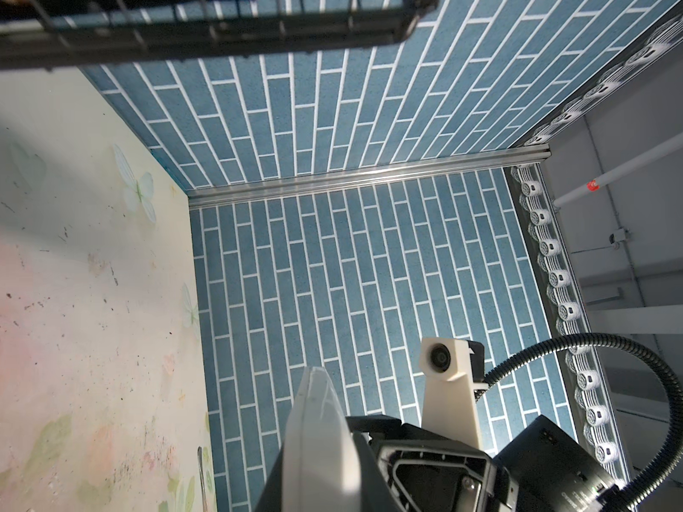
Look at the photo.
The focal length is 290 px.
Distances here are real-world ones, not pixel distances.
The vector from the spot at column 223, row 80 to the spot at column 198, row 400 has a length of 51.4 cm.
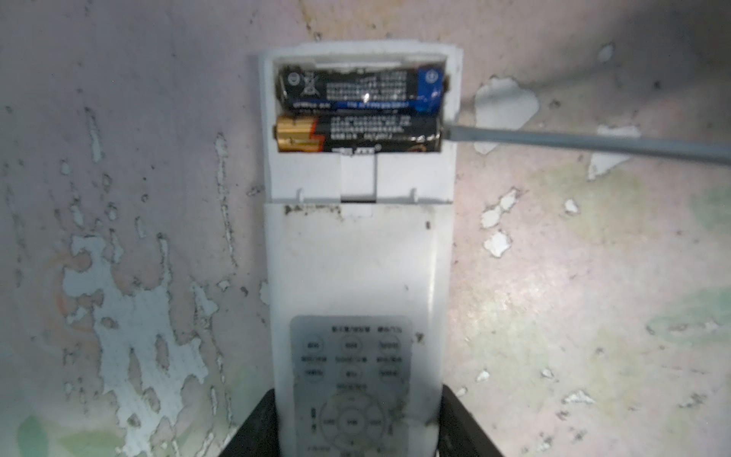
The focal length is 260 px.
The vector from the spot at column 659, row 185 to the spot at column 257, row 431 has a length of 13.9 cm.
